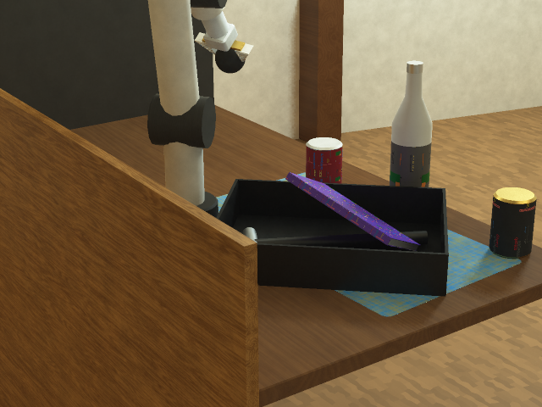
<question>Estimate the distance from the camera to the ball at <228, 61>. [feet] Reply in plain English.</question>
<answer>I'd say 7.1 ft.</answer>
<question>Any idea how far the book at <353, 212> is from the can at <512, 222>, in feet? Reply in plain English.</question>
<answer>About 0.9 ft apart.</answer>
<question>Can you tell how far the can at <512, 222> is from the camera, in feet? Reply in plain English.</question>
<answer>Maybe 5.7 ft.</answer>
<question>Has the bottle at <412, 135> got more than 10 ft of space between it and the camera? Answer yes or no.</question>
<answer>No.</answer>
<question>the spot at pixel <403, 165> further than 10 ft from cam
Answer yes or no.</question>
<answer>No.</answer>
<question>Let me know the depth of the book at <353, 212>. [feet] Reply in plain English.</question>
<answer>Somewhere near 5.6 ft.</answer>
